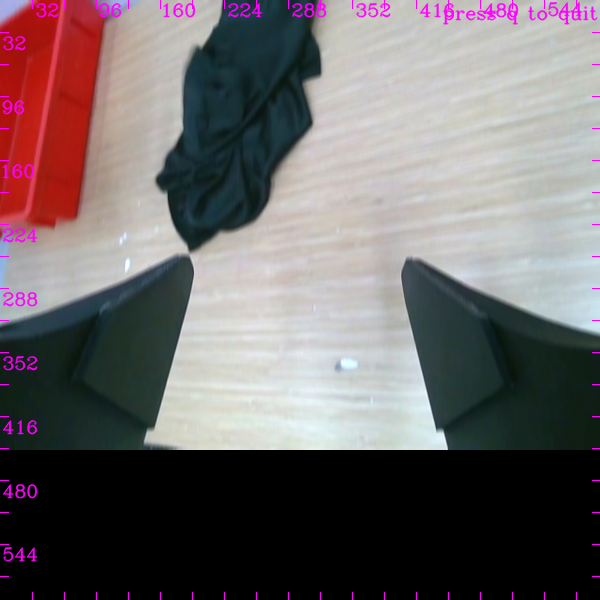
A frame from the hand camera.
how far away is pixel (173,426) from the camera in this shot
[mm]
421
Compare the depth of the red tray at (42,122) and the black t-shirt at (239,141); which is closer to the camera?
black t-shirt
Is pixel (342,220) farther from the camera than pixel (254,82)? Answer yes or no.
No
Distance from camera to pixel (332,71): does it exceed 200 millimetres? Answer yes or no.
Yes
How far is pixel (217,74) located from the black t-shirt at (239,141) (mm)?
99
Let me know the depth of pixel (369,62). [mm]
395
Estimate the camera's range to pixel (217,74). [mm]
454
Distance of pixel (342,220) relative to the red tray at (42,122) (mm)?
495
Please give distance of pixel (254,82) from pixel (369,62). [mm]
136
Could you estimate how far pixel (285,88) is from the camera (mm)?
426
